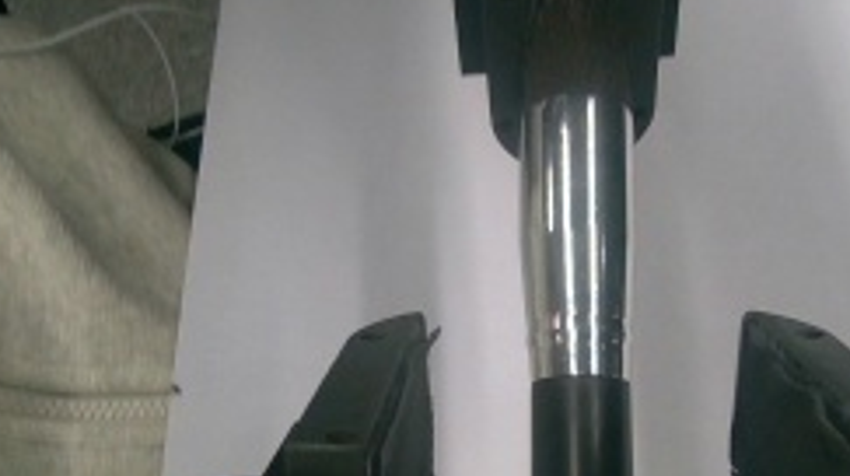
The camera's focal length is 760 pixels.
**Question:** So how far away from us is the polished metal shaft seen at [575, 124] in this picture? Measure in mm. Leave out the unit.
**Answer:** 118

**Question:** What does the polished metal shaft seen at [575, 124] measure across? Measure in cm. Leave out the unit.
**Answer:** 1.6

